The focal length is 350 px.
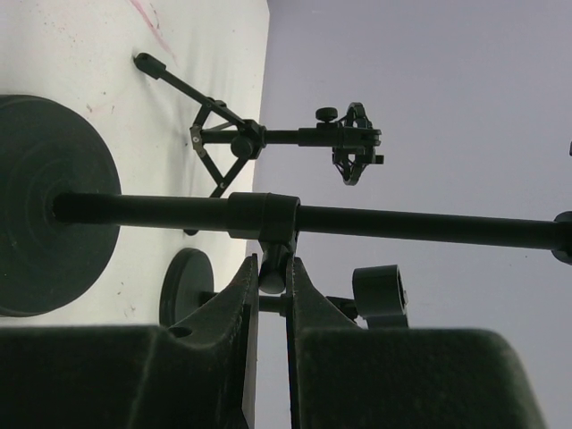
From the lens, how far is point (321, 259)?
0.65 metres

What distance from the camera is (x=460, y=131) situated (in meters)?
0.67

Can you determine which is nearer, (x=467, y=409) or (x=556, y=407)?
(x=467, y=409)

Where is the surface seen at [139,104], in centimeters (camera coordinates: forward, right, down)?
(28.8, -12.3, -9.3)

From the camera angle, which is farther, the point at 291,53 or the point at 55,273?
the point at 291,53

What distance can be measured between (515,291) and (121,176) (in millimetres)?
626

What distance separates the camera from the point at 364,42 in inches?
29.14

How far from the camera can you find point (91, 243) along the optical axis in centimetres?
21.5

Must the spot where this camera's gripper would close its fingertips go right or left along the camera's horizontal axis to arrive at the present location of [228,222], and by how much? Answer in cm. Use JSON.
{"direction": "left", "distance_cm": 2.1}

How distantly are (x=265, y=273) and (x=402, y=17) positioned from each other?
805mm

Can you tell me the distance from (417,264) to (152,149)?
1.610ft

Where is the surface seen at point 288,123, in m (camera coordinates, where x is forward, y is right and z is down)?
(0.718, -0.001, -0.190)

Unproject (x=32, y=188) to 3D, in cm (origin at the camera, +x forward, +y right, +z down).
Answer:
(17.3, -12.8, -1.4)

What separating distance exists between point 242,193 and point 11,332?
0.412ft

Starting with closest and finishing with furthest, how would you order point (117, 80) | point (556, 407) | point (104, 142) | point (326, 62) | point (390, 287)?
point (104, 142) < point (117, 80) < point (390, 287) < point (556, 407) < point (326, 62)

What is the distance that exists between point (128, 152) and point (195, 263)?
15.0cm

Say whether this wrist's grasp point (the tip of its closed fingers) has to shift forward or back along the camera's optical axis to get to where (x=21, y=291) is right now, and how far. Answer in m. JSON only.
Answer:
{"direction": "forward", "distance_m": 0.021}

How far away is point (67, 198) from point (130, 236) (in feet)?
0.34

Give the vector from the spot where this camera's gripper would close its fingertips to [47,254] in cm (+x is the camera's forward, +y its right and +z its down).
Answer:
(3.3, -12.0, 0.0)

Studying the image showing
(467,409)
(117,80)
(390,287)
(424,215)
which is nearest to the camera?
(467,409)

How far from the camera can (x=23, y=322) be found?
0.19 metres

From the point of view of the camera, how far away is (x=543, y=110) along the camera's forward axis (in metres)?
0.66

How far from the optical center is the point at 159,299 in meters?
0.33

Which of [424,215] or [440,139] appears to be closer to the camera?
[424,215]

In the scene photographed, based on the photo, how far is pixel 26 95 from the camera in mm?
175

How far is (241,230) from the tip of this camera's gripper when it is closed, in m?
0.02

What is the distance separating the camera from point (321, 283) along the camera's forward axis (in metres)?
0.64
